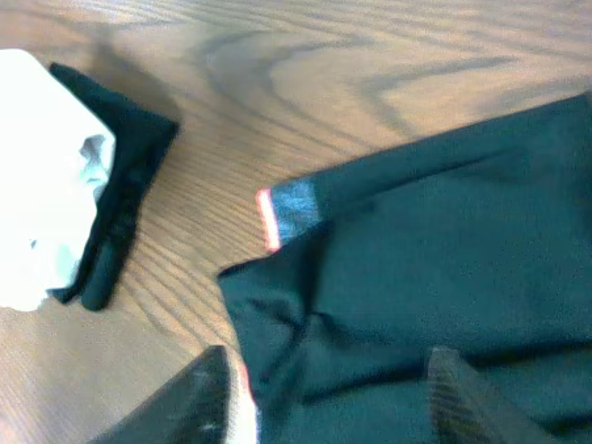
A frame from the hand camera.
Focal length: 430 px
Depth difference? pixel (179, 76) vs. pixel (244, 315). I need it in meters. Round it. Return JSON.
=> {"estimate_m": 0.16}
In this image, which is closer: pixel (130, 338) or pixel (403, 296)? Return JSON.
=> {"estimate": "pixel (403, 296)"}
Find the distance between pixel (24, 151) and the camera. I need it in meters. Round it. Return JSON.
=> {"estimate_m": 0.39}
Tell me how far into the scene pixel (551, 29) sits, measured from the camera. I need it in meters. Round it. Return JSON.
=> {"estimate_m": 0.26}
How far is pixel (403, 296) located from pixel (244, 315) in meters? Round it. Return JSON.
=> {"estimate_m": 0.10}
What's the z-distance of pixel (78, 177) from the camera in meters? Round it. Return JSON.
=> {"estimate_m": 0.38}
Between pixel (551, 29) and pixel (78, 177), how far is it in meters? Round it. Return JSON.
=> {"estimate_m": 0.38}
